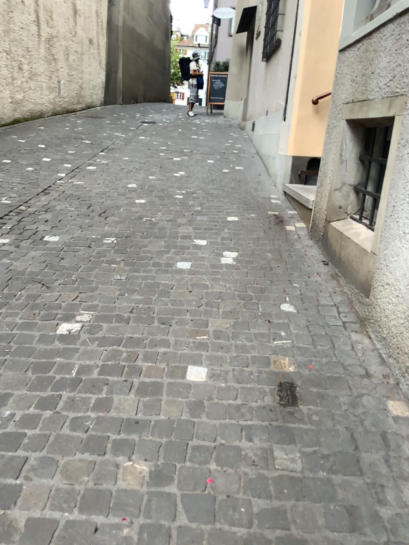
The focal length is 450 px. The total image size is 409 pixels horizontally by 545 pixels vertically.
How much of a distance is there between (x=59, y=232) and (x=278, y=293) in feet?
6.22

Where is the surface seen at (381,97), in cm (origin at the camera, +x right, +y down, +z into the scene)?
(94, -92, 237)

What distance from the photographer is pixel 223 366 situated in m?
2.04

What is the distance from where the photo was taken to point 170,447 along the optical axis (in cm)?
159

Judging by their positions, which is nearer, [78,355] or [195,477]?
[195,477]

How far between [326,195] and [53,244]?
6.85 ft

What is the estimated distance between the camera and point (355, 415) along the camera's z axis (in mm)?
1781

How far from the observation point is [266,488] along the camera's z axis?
4.76 feet

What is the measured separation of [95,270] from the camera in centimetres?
294

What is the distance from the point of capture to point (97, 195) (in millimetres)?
4609

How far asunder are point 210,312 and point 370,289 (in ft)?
2.79

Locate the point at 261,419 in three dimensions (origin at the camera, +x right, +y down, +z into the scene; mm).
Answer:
(221, 565, 1737)

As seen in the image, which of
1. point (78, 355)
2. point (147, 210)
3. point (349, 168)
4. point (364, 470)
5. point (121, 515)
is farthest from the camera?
point (147, 210)

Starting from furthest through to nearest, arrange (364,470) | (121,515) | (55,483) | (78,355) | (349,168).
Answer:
1. (349,168)
2. (78,355)
3. (364,470)
4. (55,483)
5. (121,515)

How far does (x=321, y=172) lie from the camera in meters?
3.45

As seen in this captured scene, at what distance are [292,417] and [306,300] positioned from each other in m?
1.03

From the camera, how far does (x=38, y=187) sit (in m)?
4.89

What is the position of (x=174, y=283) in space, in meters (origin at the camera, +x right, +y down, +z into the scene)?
(-0.19, 0.07, 2.82)

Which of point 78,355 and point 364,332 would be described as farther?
point 364,332

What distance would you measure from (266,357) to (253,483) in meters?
0.72

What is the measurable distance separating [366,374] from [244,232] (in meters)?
1.94

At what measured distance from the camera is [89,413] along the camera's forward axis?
1732 millimetres

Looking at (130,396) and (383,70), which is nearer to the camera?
(130,396)
